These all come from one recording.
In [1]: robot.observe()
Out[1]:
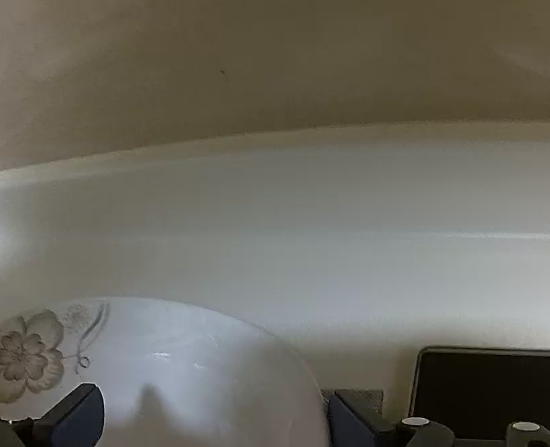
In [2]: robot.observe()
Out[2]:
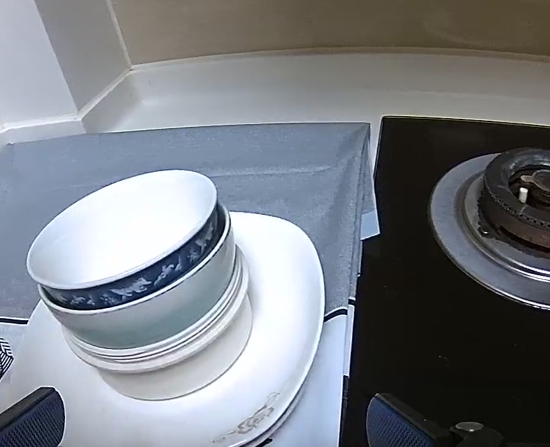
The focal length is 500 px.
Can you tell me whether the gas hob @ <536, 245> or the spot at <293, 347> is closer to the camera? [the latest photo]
Checking the gas hob @ <536, 245> against the spot at <293, 347>, the one with less depth is the spot at <293, 347>.
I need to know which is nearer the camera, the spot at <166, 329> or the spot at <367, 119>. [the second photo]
When the spot at <166, 329> and the spot at <367, 119> are compared by distance to the camera, the closer is the spot at <166, 329>.
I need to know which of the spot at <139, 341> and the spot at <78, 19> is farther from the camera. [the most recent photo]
Between the spot at <78, 19> and the spot at <139, 341>, the one that lies farther from the camera is the spot at <78, 19>.
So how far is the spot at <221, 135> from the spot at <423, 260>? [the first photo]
Going straight from the spot at <221, 135> to the spot at <423, 260> covers 138 mm.
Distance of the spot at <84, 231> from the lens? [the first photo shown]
The spot at <84, 231> has a depth from the camera of 336 mm.
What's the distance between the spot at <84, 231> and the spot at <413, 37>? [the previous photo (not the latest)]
The real-world distance between the spot at <84, 231> and the spot at <413, 37> is approximately 248 mm.
